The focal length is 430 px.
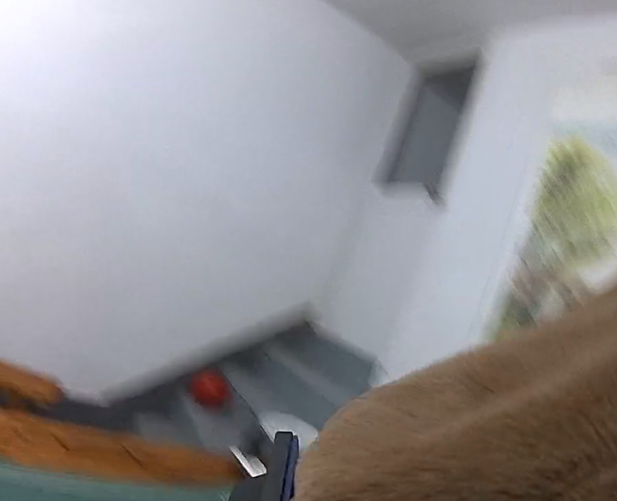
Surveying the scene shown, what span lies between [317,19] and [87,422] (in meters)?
2.725

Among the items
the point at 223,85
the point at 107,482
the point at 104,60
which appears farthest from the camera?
the point at 223,85

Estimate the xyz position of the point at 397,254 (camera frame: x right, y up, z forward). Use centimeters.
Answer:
(47.7, -1.4, 225.0)

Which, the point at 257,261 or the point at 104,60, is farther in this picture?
the point at 257,261

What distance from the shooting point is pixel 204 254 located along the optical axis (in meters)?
2.244

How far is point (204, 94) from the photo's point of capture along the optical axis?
2.160 metres

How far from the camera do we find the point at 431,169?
7.660 feet

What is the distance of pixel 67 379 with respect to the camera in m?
1.881

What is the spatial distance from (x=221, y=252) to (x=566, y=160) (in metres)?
1.763

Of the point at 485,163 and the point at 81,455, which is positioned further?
the point at 485,163

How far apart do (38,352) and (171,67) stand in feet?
5.291

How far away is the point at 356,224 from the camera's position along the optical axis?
8.847ft

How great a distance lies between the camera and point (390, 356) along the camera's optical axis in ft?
6.499

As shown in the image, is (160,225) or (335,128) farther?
(335,128)

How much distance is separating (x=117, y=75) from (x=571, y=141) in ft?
7.004

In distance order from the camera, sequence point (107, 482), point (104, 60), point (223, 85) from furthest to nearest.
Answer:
1. point (223, 85)
2. point (104, 60)
3. point (107, 482)

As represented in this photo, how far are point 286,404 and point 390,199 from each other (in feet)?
4.360

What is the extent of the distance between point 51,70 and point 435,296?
220.9 cm

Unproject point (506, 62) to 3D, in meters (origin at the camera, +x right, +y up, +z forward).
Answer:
(1.049, 1.085, 1.992)

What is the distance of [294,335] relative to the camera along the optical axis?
2.568 metres

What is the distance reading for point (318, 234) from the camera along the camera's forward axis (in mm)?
2584

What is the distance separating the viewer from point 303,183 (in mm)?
2505

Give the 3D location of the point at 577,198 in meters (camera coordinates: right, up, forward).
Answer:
(1.026, 0.251, 1.406)
